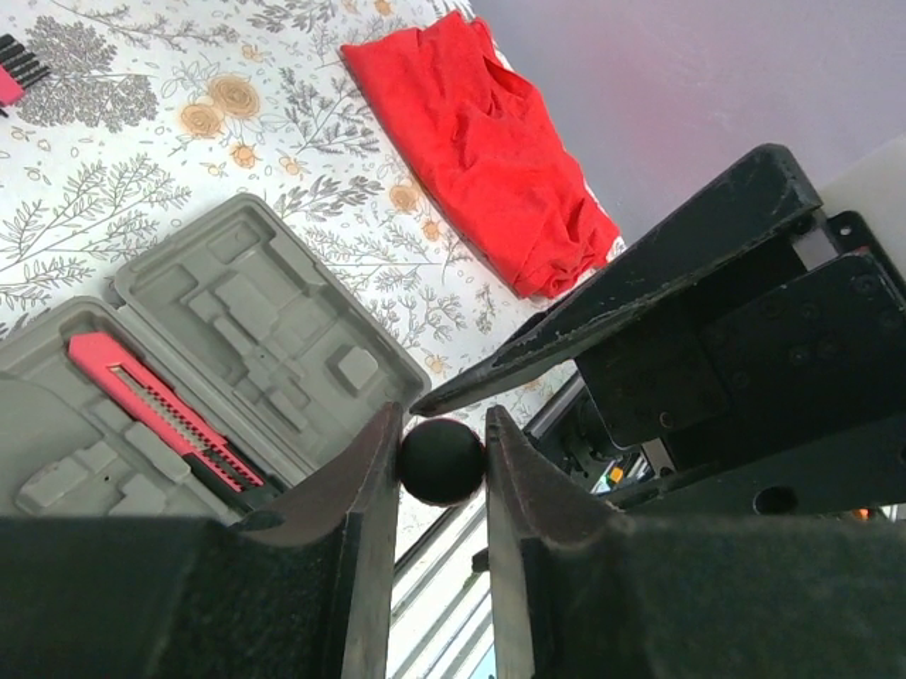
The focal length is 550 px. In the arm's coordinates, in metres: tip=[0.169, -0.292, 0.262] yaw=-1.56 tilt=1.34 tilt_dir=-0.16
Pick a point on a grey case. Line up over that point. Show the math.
Grey case: pixel (234, 314)
Where the gripper would land: (214, 510)
Offset right in the picture ≈ -0.012 m (as if seen from straight overhead; perspective puts the point's pixel right of the landing spot)
Offset up in the picture ≈ 0.123 m
Picture right, in the arm's axes = (cos(yaw), sin(yaw)) = (cos(-1.56), sin(-1.56)) = (0.011, -1.000)
Picture up, in the arm's axes = (-sin(yaw), cos(yaw)) = (1.000, 0.011)
Move = offset right × picture right + offset up × picture up = -0.012 × (0.011, -1.000) + 0.123 × (1.000, 0.011) = (0.123, 0.013) m
Goal = tip + move = (0.169, -0.292) + (0.123, 0.013) = (0.292, -0.279) m
Length of the move = √(0.123² + 0.013²) = 0.124 m
Lined up already (within 0.02 m)? 0.124 ≥ 0.02, so no
